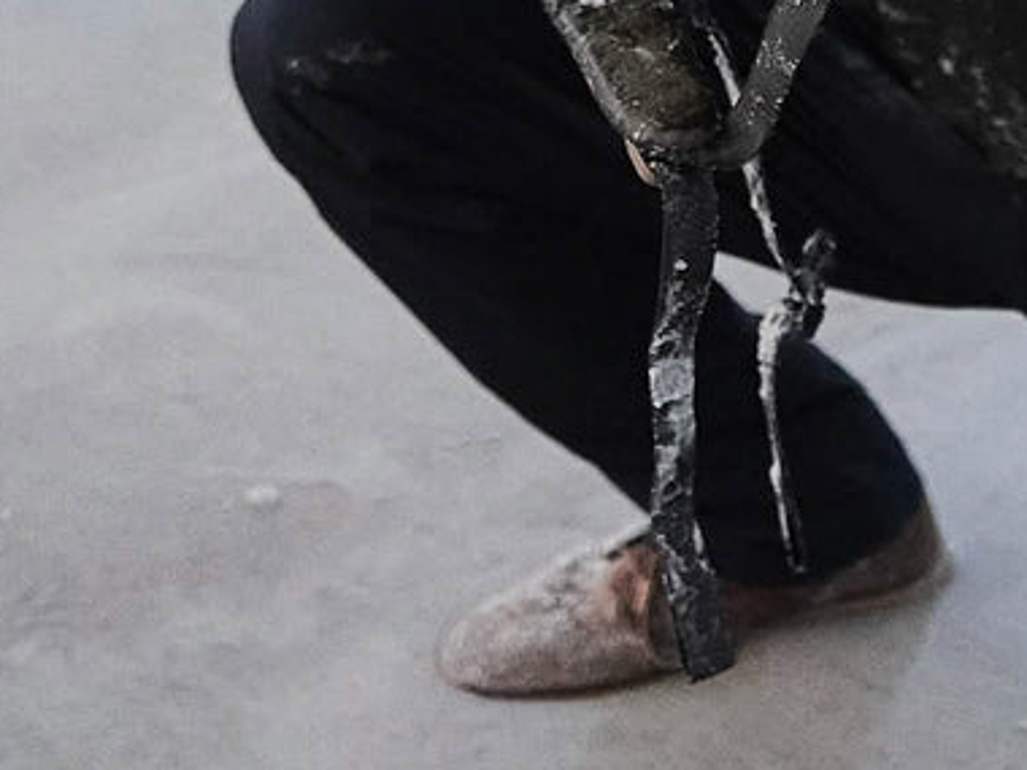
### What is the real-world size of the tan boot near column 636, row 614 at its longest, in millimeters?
278 mm or so.

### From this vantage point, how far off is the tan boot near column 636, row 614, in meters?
I'd estimate 2.306 m.

